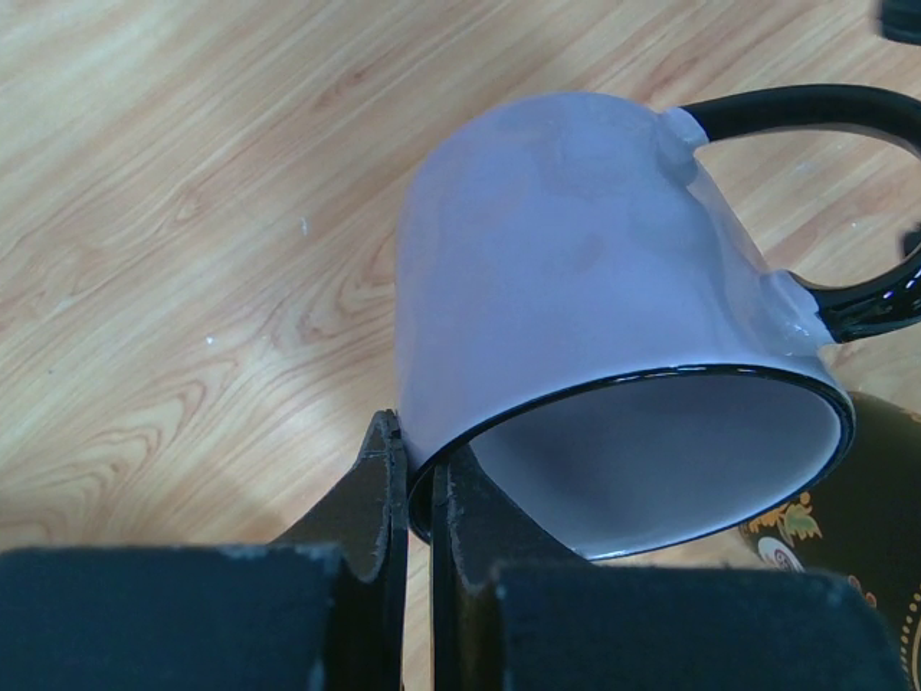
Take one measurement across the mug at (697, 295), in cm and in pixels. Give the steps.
True span ≈ 9.9 cm
Edges: (692, 105), (705, 533)
Span in the image = √((705 - 692)² + (533 - 105)²) = 428 px
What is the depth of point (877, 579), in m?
0.230
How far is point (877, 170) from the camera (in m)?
0.282
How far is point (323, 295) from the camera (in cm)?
26.9
